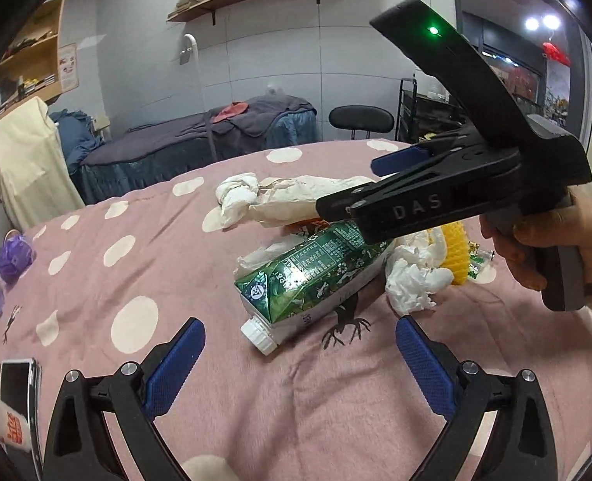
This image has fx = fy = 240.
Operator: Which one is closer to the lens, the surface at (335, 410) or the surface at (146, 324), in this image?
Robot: The closer one is the surface at (335, 410).
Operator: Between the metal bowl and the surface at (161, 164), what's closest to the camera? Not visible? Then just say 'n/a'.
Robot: n/a
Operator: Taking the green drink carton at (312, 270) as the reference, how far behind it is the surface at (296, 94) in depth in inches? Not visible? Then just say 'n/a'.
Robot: Close to 41.1 in.
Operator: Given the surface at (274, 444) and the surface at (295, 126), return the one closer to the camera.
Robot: The surface at (274, 444).
